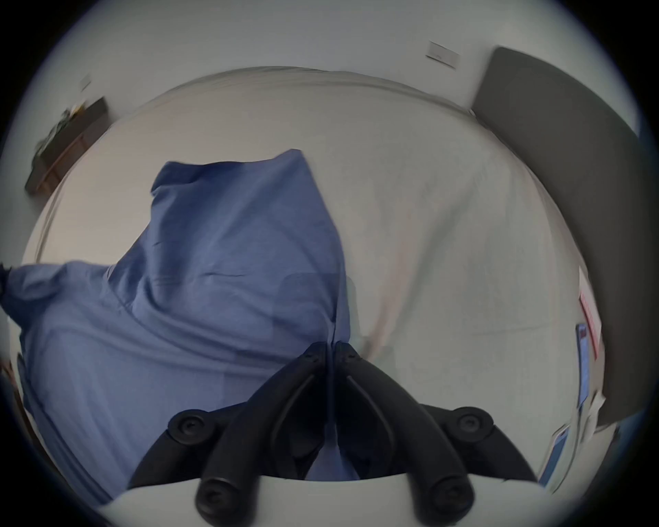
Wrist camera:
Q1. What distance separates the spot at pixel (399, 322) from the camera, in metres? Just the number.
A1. 0.122

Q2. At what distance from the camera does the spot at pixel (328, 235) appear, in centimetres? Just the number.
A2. 14.6

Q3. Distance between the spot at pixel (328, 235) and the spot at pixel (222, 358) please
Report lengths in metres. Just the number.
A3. 0.115

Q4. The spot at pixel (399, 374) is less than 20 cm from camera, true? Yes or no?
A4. Yes.

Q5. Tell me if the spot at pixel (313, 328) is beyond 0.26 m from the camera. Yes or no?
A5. No.

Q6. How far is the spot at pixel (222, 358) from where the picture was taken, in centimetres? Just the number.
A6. 10.6

